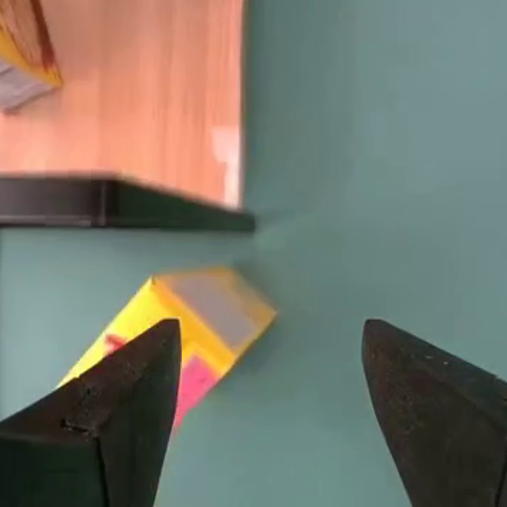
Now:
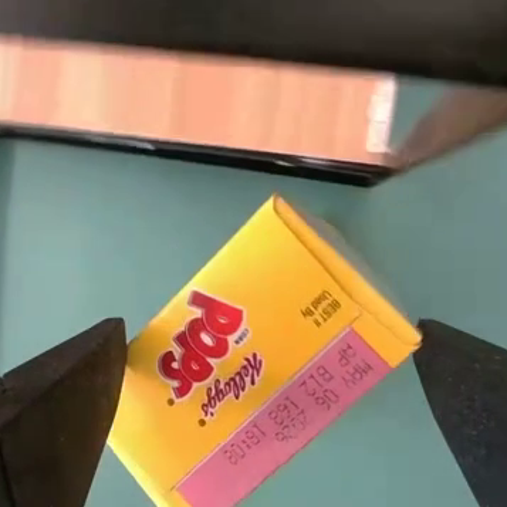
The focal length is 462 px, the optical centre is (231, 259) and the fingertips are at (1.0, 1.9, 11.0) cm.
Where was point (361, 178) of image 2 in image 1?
[248, 227]
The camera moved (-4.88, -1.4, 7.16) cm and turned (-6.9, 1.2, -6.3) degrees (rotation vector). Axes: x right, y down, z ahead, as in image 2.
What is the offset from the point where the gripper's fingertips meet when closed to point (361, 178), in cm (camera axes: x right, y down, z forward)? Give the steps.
In image 1: (248, 227)
Lens distortion: small
With the camera's turn undone = (248, 227) rotated by (6.9, -1.2, 6.3) degrees = (245, 172)
Disparity in x = 245 − 361 = -116 px
Pixels from centre = 245 − 231 = 14 px
Depth = (focal length × move right − pixels from centre × move ahead) / disparity = (462 × (-4.88) − 14 × 7.16) / (-116) = (-2254.56 − 100.24) / (-116) = -2354.8 / (-116) = 20.3 cm
Right of the camera = (x − centre x) × depth / focal length = (361 − 231) × 20.3 / 462 = 5.7 cm
Down from the camera = (y − centre y) × depth / focal length = (178 − 259) × 20.3 / 462 = -3.6 cm
Offset = (right, down, depth) − fingertips = (5.7, -3.6, 20.3) − (1.0, 1.9, 11.0) = (4.7, -5.5, 9.3) cm
Between the fingers? no
